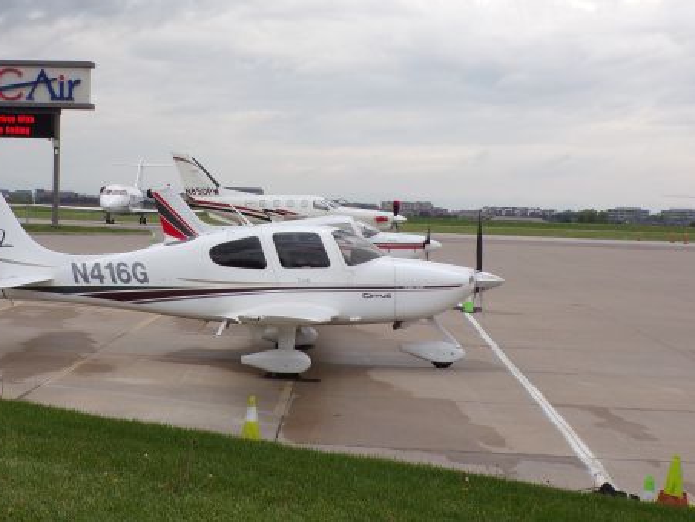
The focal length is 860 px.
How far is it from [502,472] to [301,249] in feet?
16.5

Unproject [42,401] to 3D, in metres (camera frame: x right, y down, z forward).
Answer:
(-3.39, 1.56, 9.39)

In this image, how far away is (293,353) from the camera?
11277 mm

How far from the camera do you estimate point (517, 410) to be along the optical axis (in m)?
9.99

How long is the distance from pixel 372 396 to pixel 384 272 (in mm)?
2064

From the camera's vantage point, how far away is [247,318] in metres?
11.3

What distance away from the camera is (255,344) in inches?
541

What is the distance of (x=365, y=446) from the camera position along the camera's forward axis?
8.23 metres

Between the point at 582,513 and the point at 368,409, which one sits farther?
the point at 368,409

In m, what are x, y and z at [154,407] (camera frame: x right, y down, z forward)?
(-2.13, 1.62, 9.40)

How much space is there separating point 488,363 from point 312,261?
321 centimetres

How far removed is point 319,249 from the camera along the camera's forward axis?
38.7 feet

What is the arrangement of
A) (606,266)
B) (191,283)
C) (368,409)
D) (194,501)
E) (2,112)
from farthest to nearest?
(2,112) > (606,266) > (191,283) > (368,409) > (194,501)

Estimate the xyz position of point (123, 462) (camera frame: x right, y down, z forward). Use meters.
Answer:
(-1.67, 1.50, 6.32)

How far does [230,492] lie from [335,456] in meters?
1.51

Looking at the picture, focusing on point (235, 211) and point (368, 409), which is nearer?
point (368, 409)

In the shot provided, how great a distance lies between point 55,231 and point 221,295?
34.6m

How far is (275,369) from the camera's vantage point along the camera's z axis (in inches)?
440

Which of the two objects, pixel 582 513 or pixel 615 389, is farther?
pixel 615 389

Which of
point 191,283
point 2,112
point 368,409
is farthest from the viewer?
point 2,112

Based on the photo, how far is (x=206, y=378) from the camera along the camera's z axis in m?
11.2

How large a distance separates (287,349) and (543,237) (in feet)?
169

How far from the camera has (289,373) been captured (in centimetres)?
1133
